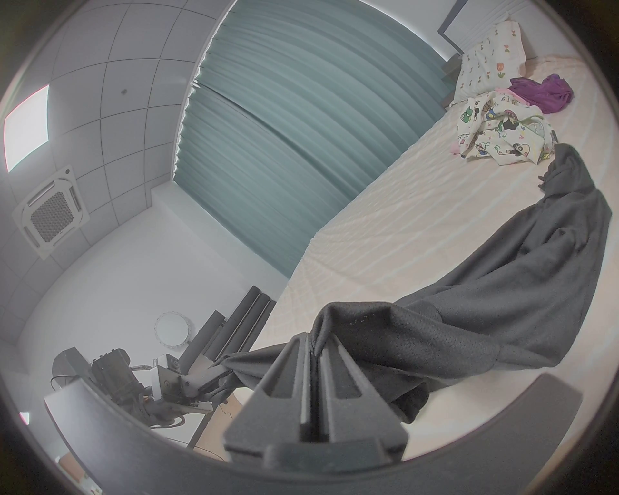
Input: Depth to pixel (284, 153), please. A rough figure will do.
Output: 64 inches
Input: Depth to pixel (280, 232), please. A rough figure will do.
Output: 90 inches
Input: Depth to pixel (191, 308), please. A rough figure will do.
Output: 78 inches
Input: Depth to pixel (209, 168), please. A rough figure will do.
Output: 79 inches
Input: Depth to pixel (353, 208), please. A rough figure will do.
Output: 44 inches
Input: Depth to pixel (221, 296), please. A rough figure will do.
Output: 90 inches
